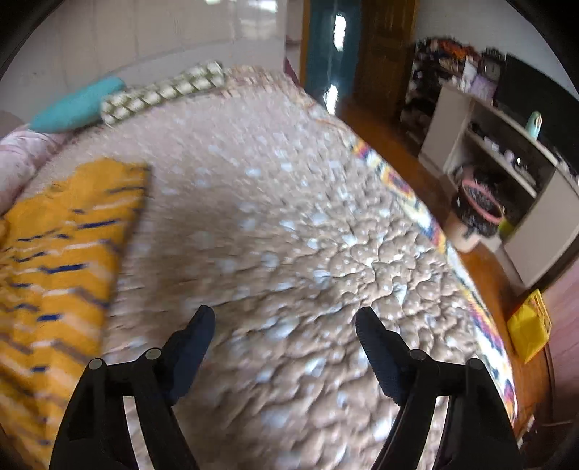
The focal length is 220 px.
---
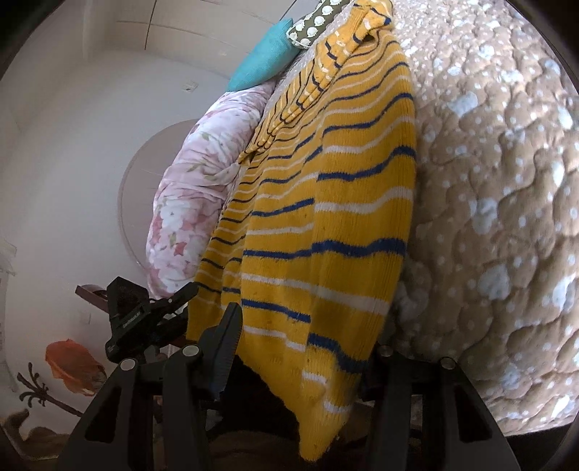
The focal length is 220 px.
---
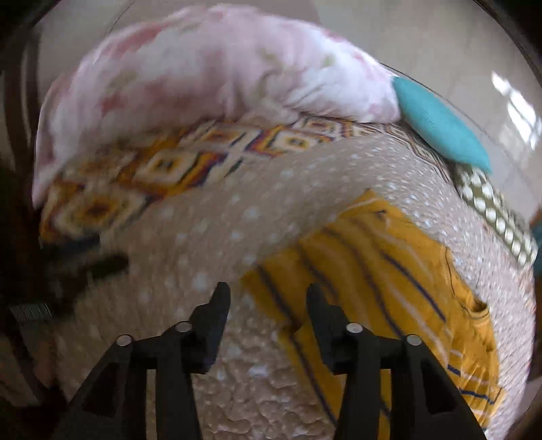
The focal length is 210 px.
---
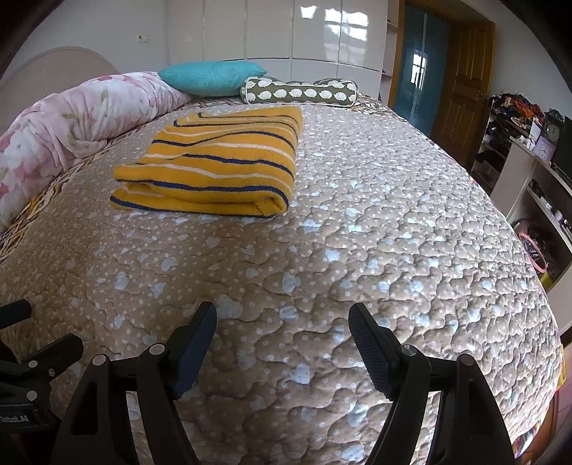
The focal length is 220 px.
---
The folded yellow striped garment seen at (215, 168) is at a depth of 19.4 cm.
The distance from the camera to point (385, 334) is 8.1 cm.
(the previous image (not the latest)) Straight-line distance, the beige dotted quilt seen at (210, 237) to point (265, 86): 28.7 cm.
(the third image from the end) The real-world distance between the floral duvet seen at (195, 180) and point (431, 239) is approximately 72.7 cm.
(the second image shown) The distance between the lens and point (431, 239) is 7.6 cm.
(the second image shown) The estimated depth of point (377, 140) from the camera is 10.4 cm.
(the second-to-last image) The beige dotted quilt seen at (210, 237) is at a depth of 19.9 cm.
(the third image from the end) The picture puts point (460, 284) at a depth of 6.1 cm.
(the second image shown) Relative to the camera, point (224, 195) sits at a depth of 76.4 cm.
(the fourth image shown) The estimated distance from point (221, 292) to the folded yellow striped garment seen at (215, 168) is 12.0 cm.
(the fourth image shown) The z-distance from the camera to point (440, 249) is 17.3 cm.
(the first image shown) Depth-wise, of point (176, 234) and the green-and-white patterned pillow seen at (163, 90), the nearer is point (176, 234).
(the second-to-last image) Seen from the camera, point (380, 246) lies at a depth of 18.0 cm.
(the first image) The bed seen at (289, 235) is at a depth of 17.0 cm.
